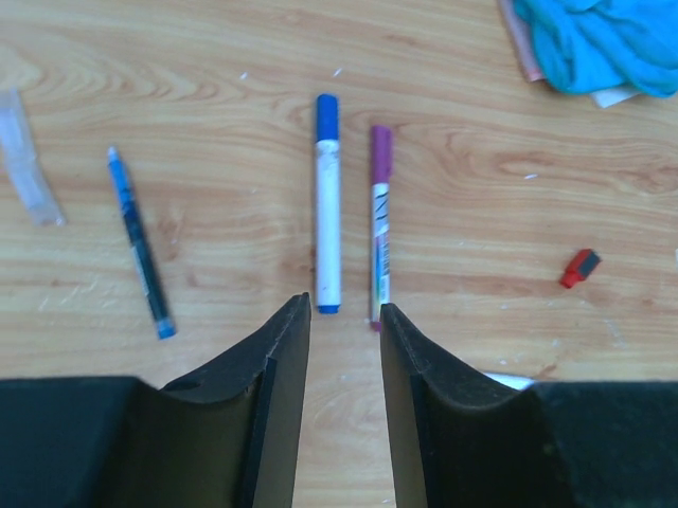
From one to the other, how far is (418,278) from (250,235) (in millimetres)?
119

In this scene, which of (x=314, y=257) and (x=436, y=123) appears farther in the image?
(x=436, y=123)

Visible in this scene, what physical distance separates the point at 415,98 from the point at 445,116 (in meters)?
0.026

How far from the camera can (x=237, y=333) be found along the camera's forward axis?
0.261 metres

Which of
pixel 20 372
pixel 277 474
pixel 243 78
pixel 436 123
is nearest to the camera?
pixel 277 474

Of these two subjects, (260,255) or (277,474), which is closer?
(277,474)

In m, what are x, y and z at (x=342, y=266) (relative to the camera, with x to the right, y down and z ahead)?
(-0.002, 0.006, 0.279)

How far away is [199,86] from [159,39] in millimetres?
39

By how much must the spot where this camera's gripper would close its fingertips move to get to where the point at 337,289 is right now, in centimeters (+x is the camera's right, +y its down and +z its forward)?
(-0.4, 0.2, 11.5)

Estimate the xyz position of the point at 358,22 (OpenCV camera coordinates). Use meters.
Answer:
(0.009, -0.170, 0.297)

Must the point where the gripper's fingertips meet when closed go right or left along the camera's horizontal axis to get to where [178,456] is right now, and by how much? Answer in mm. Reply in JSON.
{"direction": "left", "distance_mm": 18}

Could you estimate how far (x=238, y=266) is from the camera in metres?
0.264

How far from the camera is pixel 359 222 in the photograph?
284 millimetres

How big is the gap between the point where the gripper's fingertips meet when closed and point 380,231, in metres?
0.136

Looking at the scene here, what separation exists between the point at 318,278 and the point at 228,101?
0.432ft

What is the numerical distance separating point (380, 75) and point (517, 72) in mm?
114

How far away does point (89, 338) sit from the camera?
0.242 meters

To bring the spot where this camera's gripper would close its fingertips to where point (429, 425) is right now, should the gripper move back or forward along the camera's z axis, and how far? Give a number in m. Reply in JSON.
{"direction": "back", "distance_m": 0.090}

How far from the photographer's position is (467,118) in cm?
30.9

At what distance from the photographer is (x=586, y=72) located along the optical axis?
0.299 meters

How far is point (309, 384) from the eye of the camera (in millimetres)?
268

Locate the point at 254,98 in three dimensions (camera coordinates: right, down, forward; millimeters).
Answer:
(-61, -106, 276)

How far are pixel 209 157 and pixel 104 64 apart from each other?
3.38 inches

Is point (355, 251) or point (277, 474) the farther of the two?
point (355, 251)

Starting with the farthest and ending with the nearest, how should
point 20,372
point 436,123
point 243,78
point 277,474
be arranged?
point 436,123 > point 243,78 > point 20,372 > point 277,474

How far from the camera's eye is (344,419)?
0.271 m

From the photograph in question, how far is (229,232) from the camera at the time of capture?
0.869 ft
